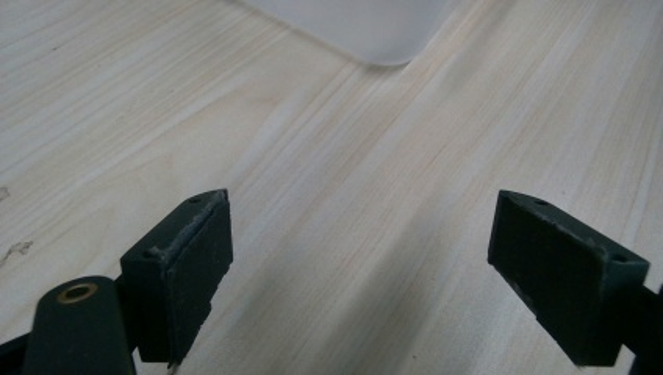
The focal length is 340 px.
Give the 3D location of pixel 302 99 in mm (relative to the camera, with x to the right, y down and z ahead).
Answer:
(-14, -42, 161)

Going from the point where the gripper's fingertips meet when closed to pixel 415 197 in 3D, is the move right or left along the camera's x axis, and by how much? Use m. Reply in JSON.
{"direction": "right", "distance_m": 0.025}

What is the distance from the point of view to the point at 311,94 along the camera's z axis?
0.535ft

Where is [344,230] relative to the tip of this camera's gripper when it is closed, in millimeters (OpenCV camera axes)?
(-4, 9, 21)

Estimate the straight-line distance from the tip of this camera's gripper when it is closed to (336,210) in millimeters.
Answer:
25

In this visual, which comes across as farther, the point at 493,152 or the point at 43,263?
the point at 493,152

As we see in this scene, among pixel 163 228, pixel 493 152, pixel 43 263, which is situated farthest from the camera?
pixel 493 152

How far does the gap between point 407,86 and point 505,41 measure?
0.070m

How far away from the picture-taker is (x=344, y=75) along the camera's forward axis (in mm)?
169

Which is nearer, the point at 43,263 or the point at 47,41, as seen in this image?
the point at 43,263

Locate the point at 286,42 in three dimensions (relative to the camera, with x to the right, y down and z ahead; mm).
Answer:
(-23, -76, 177)

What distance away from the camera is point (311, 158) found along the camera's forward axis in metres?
0.147

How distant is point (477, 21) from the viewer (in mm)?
195

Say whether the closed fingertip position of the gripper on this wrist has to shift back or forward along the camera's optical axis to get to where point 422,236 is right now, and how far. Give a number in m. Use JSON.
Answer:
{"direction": "forward", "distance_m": 0.021}

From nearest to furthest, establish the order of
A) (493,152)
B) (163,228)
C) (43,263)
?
(163,228) < (43,263) < (493,152)

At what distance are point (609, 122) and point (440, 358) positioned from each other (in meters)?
0.143

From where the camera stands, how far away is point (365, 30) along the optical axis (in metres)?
0.184

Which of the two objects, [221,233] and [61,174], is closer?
[221,233]

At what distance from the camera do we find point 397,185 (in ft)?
0.473

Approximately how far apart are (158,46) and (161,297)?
6.07 inches

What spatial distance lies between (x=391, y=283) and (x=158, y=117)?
0.124 metres

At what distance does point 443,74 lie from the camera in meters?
0.174

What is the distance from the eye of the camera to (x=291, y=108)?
0.159 meters

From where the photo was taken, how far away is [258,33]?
0.179m

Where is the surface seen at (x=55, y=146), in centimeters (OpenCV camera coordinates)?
(-11.8, -1.8, 14.4)

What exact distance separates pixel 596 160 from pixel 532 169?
33 mm

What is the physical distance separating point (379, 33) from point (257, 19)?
0.067 meters
